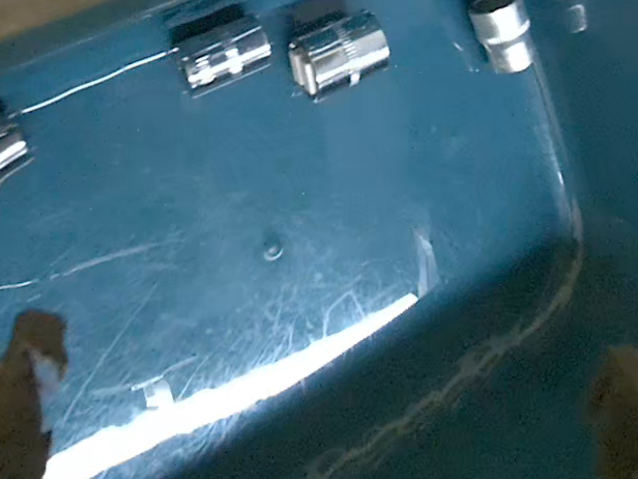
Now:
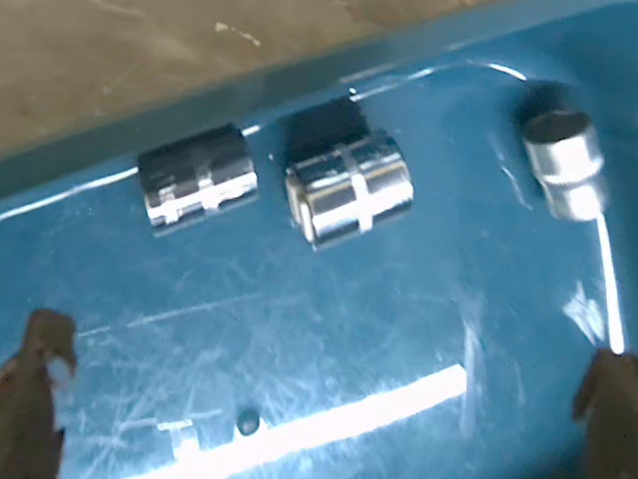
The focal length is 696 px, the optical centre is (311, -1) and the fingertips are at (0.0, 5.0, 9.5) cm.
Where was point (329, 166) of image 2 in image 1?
[324, 37]
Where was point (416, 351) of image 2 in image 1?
[397, 186]
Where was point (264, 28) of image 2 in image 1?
out of view
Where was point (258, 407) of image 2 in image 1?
[278, 235]
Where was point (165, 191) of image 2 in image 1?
[201, 62]
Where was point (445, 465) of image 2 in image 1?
[426, 273]
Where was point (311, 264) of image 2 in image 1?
[312, 119]
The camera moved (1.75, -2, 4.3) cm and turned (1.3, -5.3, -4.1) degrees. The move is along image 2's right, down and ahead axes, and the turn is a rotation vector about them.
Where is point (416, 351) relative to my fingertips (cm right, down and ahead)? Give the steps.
Same point in image 1: (397, 186)
Lens distortion: small
Corrected for the turn = (397, 186) rotated by (-1.3, 5.3, 4.1) degrees = (449, 214)
Parallax in y = 214 - 351 = -137 px
Pixels from centre = 214 - (-1) = 215 px
Depth = (focal length * move down - pixels from centre * move ahead) / parallax = (696 * (-2) - 215 * 4.3) / (-137) = (-1392 - 924.5) / (-137) = -2316.5 / (-137) = 16.9 cm
Right of the camera ~ 2.6 cm
Down from the camera ~ 8.0 cm
Offset = (right, down, depth) - fingertips = (2.6, 8.0, 16.9) - (0.0, 5.0, 9.5) = (2.6, 3.0, 7.4) cm
Between the fingers? no
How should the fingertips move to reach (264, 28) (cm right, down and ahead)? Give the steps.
Same point in image 1: out of view, so can't triangulate
Depth ~ 17.3 cm
Right of the camera = (x - centre x) * depth / focal length = (264 - 311) * 17.3 / 696 = -1.2 cm
Down from the camera = (y - centre y) * depth / focal length = (28 - (-1)) * 17.3 / 696 = 0.7 cm
Offset = (right, down, depth) - fingertips = (-1.2, 0.7, 17.3) - (0.0, 5.0, 9.5) = (-1.2, -4.3, 7.8) cm
Between the fingers? no
